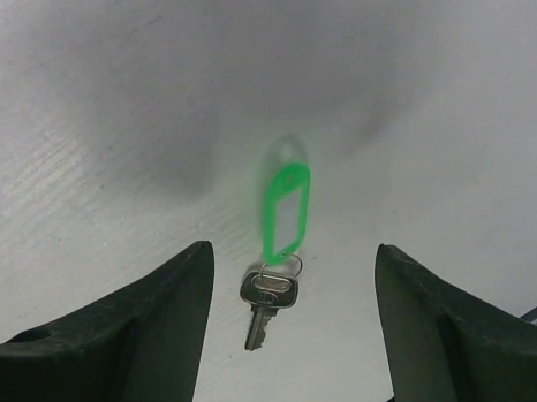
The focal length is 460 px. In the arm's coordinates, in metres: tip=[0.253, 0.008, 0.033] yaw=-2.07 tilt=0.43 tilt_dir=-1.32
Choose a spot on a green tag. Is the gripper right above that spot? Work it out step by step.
Green tag: at (288, 190)
Where the gripper would land: (269, 202)
Error right in the image: about 0.008 m
Error up in the image: about 0.003 m
Image right, in the arm's axes = (cos(yaw), sin(yaw)) = (cos(-2.07), sin(-2.07)) = (-0.479, -0.878)
Image up, in the arm's axes = (-sin(yaw), cos(yaw)) = (0.878, -0.479)
Move = error right * image right + error up * image up = 0.008 * (-0.479, -0.878) + 0.003 * (0.878, -0.479) = (-0.001, -0.008) m
New position = tip + move = (0.253, 0.008) + (-0.001, -0.008) = (0.252, 0.000) m
Distance to move = sqrt((-0.001)^2 + (-0.008)^2) = 0.008 m
Lined up (within 0.02 m)? 0.008 < 0.02, so yes
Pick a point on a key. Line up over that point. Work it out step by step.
Key: at (267, 291)
Where the gripper would land: (269, 202)
Error right in the image: about -0.002 m
Error up in the image: about -0.046 m
Image right, in the arm's axes = (cos(yaw), sin(yaw)) = (cos(-2.07), sin(-2.07)) = (-0.479, -0.878)
Image up, in the arm's axes = (-sin(yaw), cos(yaw)) = (0.878, -0.479)
Move = error right * image right + error up * image up = -0.002 * (-0.479, -0.878) + (-0.046) * (0.878, -0.479) = (-0.039, 0.024) m
New position = tip + move = (0.253, 0.008) + (-0.039, 0.024) = (0.214, 0.032) m
Distance to move = sqrt((-0.039)^2 + 0.024^2) = 0.046 m
Lined up already (within 0.02 m)? 0.046 >= 0.02, so no
